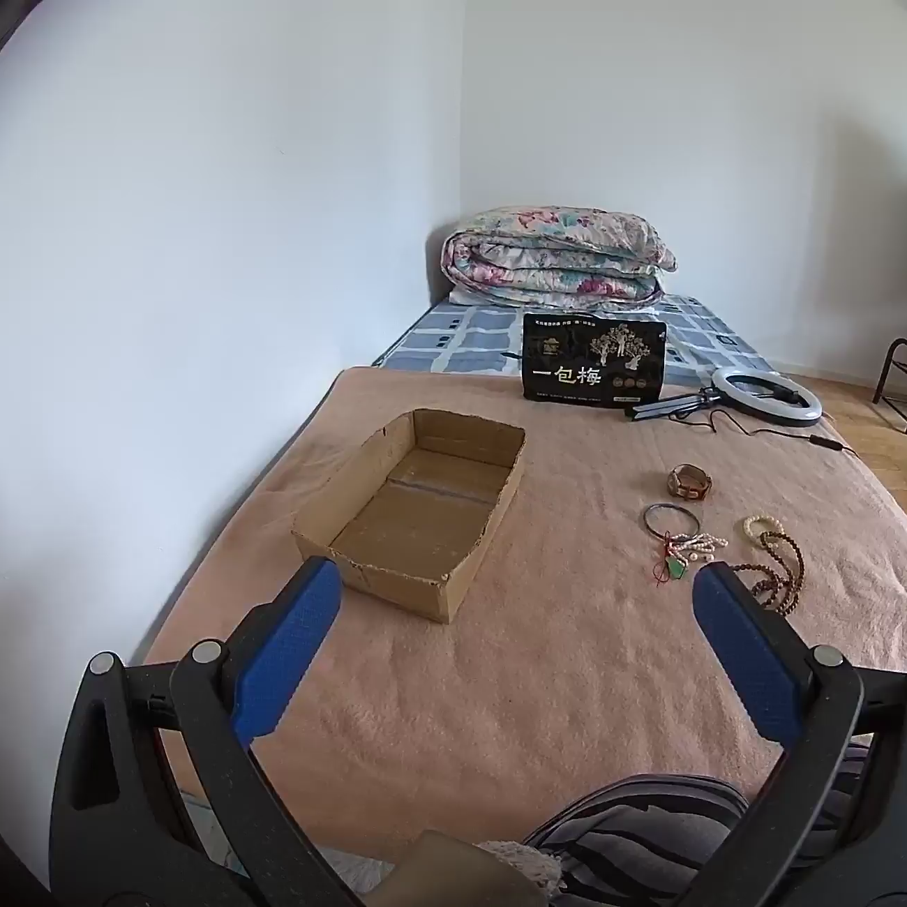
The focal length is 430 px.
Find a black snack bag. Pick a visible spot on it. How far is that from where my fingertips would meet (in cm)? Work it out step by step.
Where the fingertips would meet: pixel (512, 551), depth ~ 13.1 cm
Black snack bag: pixel (587, 360), depth ~ 69.0 cm
Ahead = object depth - fingertip depth = 69.0 - 13.1 = 55.9 cm
Right of the fingertips ~ 12.1 cm
Down from the fingertips ~ -16.5 cm
Straight-line distance = sqrt(ahead**2 + right**2 + down**2) = sqrt(55.9**2 + 12.1**2 + (-16.5)**2) = 59.5 cm
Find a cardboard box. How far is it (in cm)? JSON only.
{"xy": [408, 518], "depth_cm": 46.6}
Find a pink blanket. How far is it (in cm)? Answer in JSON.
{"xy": [571, 675], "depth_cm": 31.5}
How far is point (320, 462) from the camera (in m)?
0.556
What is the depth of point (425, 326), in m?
1.165
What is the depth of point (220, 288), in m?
0.411
